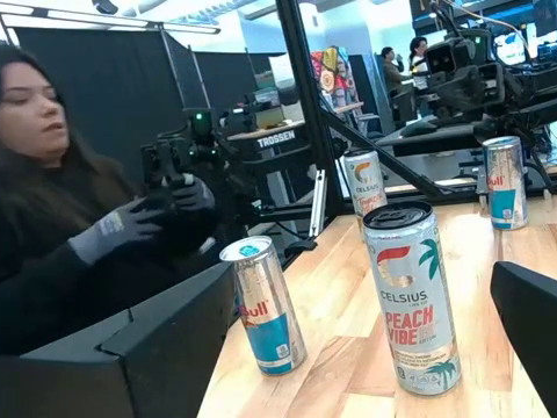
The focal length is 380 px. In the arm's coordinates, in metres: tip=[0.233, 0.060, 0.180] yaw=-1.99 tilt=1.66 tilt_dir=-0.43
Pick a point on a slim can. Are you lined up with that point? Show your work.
Slim can: pixel (400, 228)
Going straight down, the gripper lands: below the picture
Error right in the picture ≈ 0.030 m
Error up in the picture ≈ 0.157 m
Picture right, in the arm's axes = (cos(yaw), sin(yaw)) = (cos(-1.99), sin(-1.99)) = (-0.407, -0.913)
Picture up, in the arm's axes = (-sin(yaw), cos(yaw)) = (0.913, -0.407)
Move = error right * picture right + error up * picture up = 0.030 * (-0.407, -0.913) + 0.157 * (0.913, -0.407) = (0.131, -0.091) m
New position = tip + move = (0.233, 0.060) + (0.131, -0.091) = (0.364, -0.031) m
Distance to move = sqrt(0.131^2 + (-0.091)^2) = 0.160 m
Lined up (within 0.02 m)? 0.160 >= 0.02, so no
